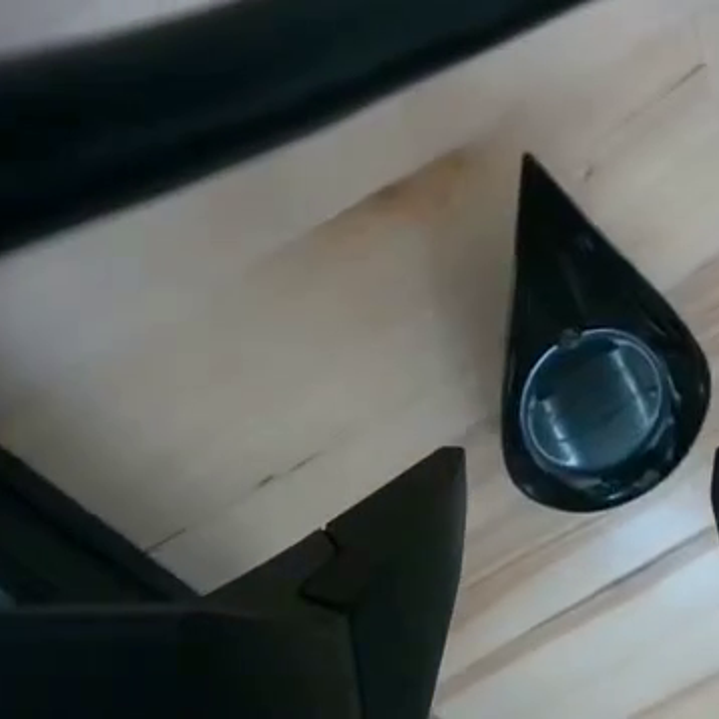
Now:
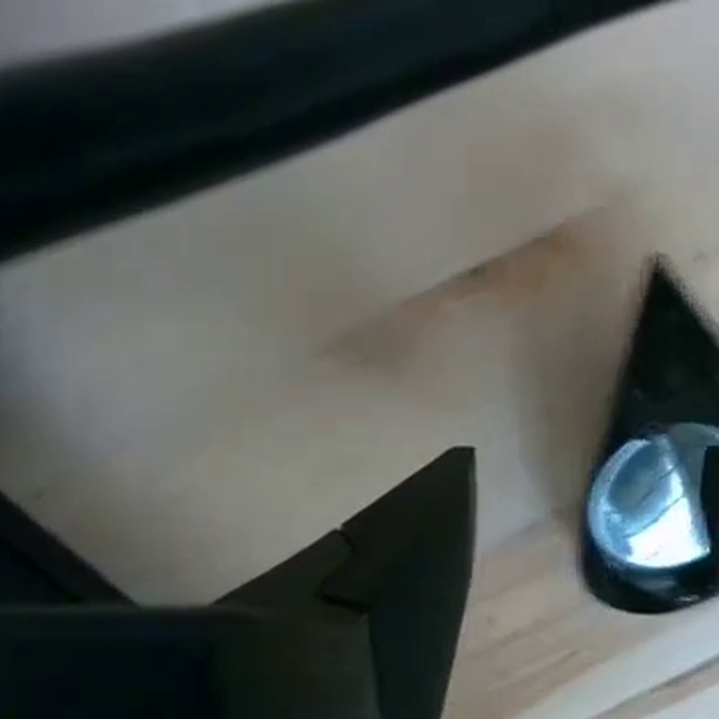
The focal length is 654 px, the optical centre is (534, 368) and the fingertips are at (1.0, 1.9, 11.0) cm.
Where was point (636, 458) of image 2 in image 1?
[553, 363]
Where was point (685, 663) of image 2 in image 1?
[626, 564]
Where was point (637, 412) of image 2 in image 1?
[546, 320]
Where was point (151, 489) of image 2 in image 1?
[109, 409]
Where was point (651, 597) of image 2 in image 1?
[583, 496]
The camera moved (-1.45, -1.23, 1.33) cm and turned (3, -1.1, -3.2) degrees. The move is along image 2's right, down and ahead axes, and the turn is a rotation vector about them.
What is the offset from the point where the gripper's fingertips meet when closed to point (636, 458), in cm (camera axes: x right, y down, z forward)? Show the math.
Match in image 1: (553, 363)
Lens distortion: small
Corrected for the turn = (553, 363) rotated by (-3, 1.1, 3.2) degrees = (565, 399)
Disparity in x = 565 - 636 = -71 px
Pixels from centre = 565 - 534 = 31 px
Depth = (focal length * move right - pixels from centre * move ahead) / disparity = (654 * (-1.45) - 31 * 1.33) / (-71) = (-948.3 - 41.23) / (-71) = -989.53 / (-71) = 13.9 cm
Right of the camera = (x - centre x) * depth / focal length = (636 - 534) * 13.9 / 654 = 2.2 cm
Down from the camera = (y - centre y) * depth / focal length = (458 - 368) * 13.9 / 654 = 1.9 cm
Offset = (right, down, depth) - fingertips = (2.2, 1.9, 13.9) - (1.0, 1.9, 11.0) = (1.2, 0.0, 2.9) cm
Between the fingers? no
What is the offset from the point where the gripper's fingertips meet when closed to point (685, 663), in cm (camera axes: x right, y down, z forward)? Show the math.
Match in image 1: (626, 564)
Lens distortion: small
Corrected for the turn = (626, 564) rotated by (-3, 1.1, 3.2) degrees = (628, 608)
Disparity in x = 628 - 685 = -57 px
Pixels from centre = 628 - 534 = 94 px
Depth = (focal length * move right - pixels from centre * move ahead) / disparity = (654 * (-1.45) - 94 * 1.33) / (-57) = (-948.3 - 125.02) / (-57) = -1073.32 / (-57) = 18.8 cm
Right of the camera = (x - centre x) * depth / focal length = (685 - 534) * 18.8 / 654 = 4.3 cm
Down from the camera = (y - centre y) * depth / focal length = (663 - 368) * 18.8 / 654 = 8.5 cm
Offset = (right, down, depth) - fingertips = (4.3, 8.5, 18.8) - (1.0, 1.9, 11.0) = (3.3, 6.6, 7.8) cm
Between the fingers? no
